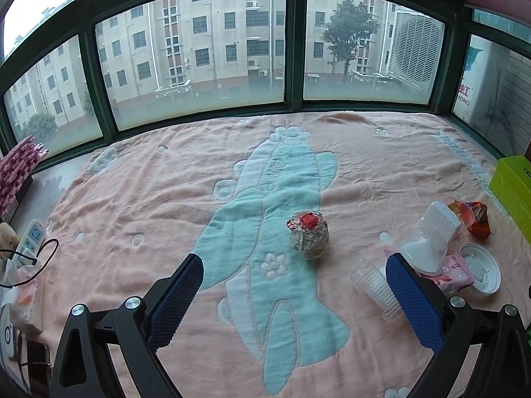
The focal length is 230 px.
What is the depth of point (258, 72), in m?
0.585
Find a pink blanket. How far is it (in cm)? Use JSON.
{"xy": [147, 200], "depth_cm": 36.0}
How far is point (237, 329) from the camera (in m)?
0.217
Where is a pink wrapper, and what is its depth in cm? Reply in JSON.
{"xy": [456, 273], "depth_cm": 21.0}
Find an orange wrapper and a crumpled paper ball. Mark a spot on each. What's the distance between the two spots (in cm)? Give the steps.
Orange wrapper: pixel (476, 218), depth ≈ 29.8 cm
Crumpled paper ball: pixel (308, 234), depth ≈ 26.9 cm
Difference across the image ≈ 30.5 cm
Depth difference = 29.8 - 26.9 = 2.9 cm
Distance = sqrt(difference across the image^2 + depth difference^2) = sqrt(30.5^2 + 2.9^2) = 30.6 cm
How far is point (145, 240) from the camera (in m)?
0.297
